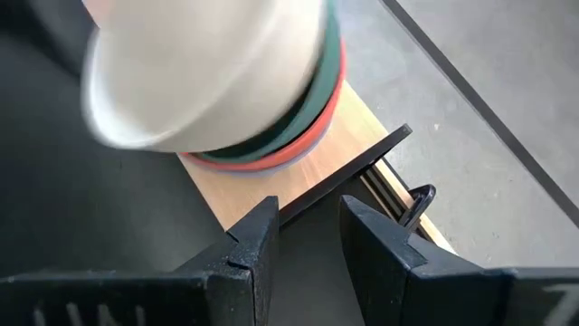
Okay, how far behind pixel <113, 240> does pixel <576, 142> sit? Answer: 108.2 cm.
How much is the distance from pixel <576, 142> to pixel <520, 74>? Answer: 43.9 cm.
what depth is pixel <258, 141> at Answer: 20.1 cm.
